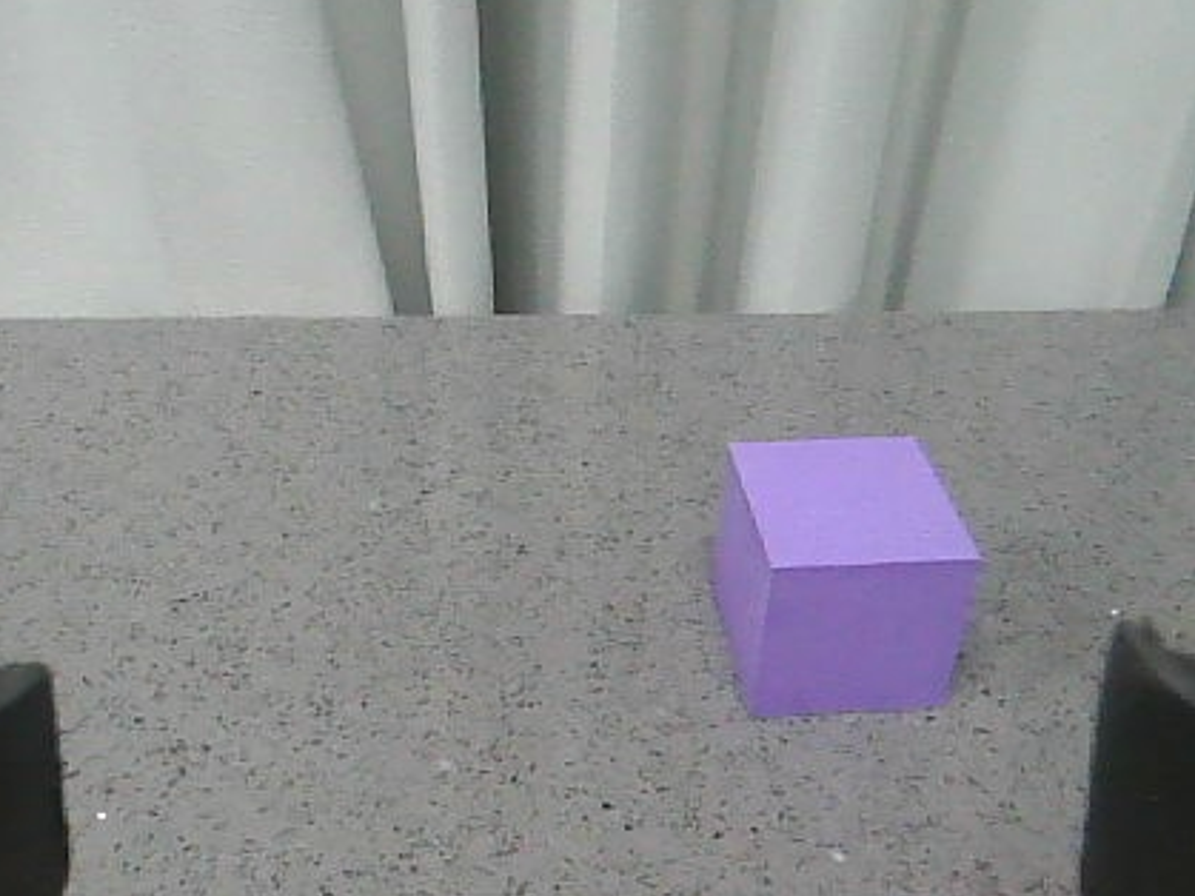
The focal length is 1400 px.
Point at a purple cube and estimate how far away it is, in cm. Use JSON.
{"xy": [845, 572], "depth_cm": 39.0}
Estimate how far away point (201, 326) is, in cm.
59.9
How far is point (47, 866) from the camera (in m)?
0.091
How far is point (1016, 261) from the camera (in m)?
0.634
